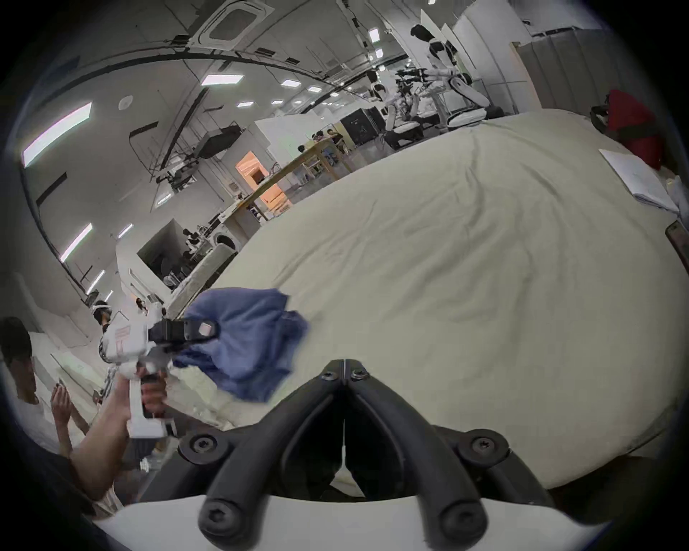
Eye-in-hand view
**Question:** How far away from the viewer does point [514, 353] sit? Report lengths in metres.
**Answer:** 0.122 metres.

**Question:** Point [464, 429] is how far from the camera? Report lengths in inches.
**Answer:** 4.2 inches.

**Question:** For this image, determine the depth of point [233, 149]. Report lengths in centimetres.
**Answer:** 602.8 centimetres.

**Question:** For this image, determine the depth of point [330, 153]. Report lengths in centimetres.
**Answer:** 589.4 centimetres.

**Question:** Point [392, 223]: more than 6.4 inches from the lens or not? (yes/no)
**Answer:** Yes.

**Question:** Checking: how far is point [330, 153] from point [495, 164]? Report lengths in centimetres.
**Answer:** 676.2 centimetres.

